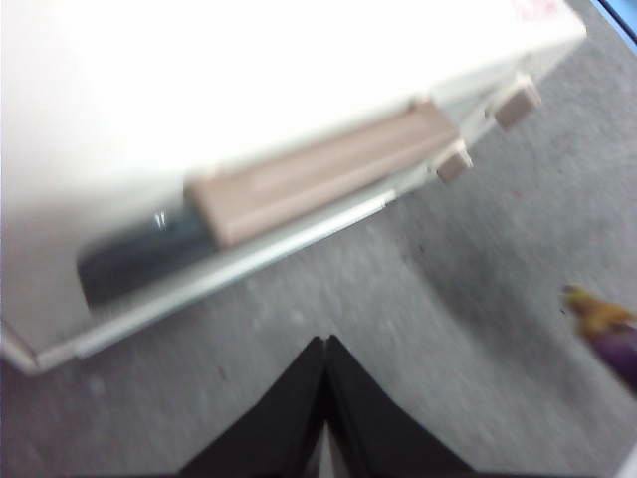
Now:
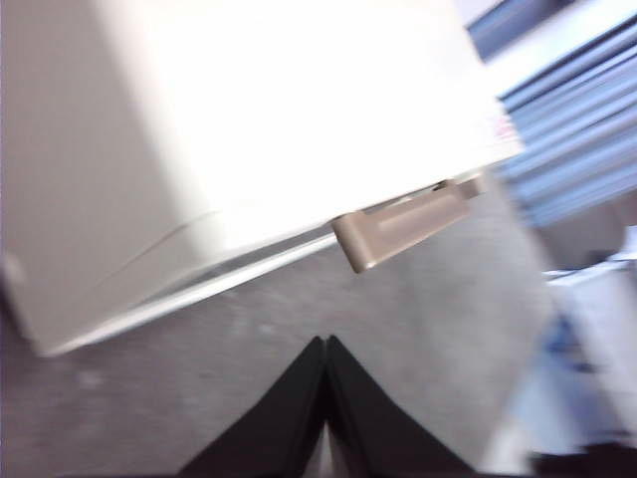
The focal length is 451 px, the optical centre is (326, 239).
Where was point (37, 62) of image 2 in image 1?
out of view
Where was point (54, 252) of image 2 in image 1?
out of view
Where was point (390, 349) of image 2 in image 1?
[473, 323]
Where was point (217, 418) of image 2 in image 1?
[238, 417]
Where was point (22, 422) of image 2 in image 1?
[32, 430]
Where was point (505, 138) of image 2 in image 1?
[532, 24]
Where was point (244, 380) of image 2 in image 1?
[270, 374]
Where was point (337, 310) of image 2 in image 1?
[393, 285]
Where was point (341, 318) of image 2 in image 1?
[399, 293]
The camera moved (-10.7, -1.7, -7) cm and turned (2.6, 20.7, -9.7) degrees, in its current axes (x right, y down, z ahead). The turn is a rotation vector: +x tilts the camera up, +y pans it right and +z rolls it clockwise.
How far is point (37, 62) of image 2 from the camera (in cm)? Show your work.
Same point in image 1: out of view, so can't triangulate
Depth: about 15.8 cm
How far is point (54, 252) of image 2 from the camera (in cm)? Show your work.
Same point in image 1: out of view, so can't triangulate
Depth: about 19.1 cm
